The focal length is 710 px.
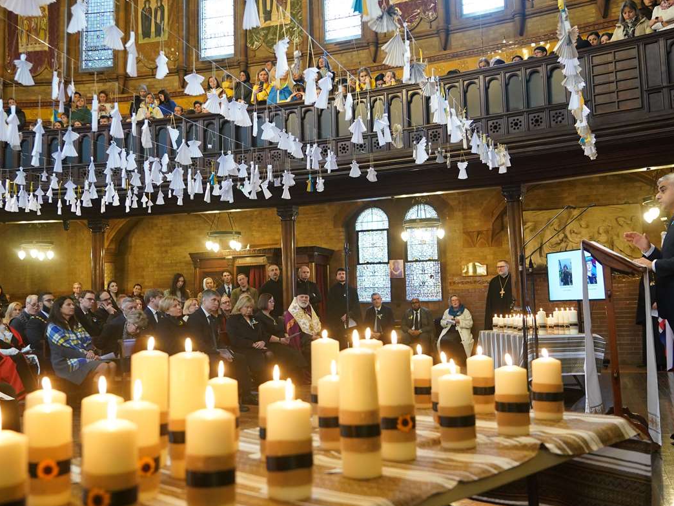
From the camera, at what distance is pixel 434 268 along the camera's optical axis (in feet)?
53.0

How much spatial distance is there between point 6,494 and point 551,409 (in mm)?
1492

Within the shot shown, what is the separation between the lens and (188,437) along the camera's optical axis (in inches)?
49.8

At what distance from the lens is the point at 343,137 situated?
1308 centimetres

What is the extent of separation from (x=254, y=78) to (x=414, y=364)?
16142 millimetres

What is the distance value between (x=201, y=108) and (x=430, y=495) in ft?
45.1

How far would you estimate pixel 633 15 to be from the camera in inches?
450

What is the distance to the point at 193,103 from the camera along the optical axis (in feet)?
56.2

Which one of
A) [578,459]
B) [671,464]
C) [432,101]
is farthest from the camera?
[432,101]

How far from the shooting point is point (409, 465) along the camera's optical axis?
1.62 metres

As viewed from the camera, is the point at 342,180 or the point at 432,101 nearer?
the point at 432,101

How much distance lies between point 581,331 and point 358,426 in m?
9.36

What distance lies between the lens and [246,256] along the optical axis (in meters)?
16.9

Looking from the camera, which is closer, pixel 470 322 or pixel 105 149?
pixel 470 322

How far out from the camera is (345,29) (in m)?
17.1

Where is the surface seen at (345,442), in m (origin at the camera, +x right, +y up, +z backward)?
(0.02, -0.40, -1.50)

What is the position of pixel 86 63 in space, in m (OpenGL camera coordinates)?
(-6.74, 5.09, -18.66)

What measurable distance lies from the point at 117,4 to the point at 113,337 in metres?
12.4

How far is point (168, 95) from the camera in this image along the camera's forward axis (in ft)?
52.5

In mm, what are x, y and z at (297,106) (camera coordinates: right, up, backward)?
(-748, 2796, -13432)

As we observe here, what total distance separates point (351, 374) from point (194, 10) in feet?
60.7

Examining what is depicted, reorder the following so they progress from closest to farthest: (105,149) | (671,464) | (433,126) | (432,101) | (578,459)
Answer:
(578,459), (671,464), (432,101), (433,126), (105,149)
